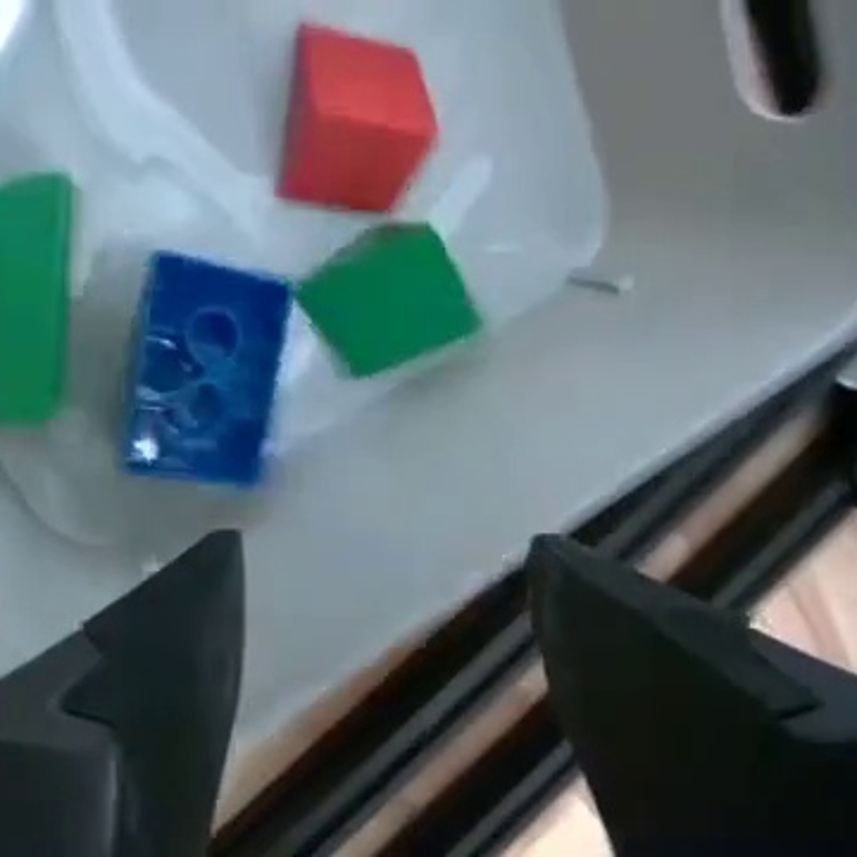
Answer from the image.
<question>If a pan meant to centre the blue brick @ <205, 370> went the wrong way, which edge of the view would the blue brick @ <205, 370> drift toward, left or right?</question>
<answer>left</answer>
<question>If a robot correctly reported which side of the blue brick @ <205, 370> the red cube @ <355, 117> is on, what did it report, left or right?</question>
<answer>right</answer>
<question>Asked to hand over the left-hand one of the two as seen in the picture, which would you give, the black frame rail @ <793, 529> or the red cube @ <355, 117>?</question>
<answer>the red cube</answer>
